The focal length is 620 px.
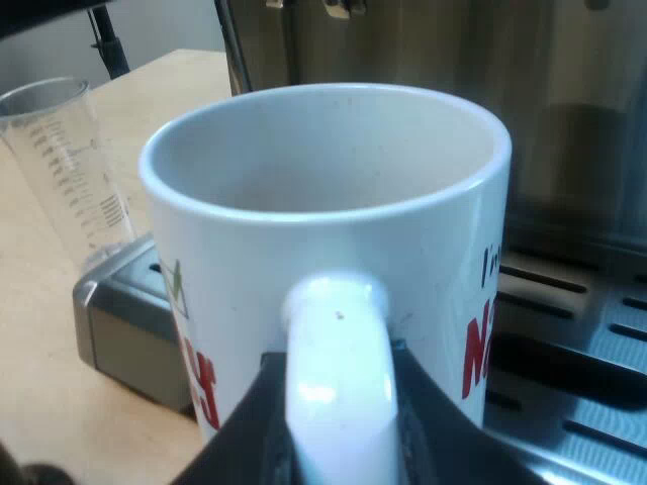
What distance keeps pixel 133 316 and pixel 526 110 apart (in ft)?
0.599

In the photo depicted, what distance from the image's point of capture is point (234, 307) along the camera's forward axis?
124 millimetres

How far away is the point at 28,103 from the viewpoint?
346 millimetres

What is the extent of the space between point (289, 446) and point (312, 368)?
0.012 metres

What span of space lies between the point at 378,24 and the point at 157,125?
0.369 metres

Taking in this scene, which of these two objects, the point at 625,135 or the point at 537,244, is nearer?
the point at 625,135

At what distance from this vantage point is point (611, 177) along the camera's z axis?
0.781 feet

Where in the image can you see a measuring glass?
(66, 162)

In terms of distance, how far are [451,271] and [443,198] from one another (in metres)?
0.018

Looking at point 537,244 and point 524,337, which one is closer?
point 524,337

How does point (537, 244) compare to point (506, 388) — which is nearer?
point (506, 388)

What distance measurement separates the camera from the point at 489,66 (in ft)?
0.784

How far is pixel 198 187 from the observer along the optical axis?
0.161 m

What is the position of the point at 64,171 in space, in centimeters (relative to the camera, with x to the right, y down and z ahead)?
(-14.6, -4.5, 33.8)

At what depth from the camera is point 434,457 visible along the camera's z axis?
0.240ft

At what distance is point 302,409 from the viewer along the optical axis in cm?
8.8

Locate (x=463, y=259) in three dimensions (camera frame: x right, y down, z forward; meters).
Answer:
(0.028, 0.001, 0.131)

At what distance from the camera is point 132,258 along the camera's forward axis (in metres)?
0.295
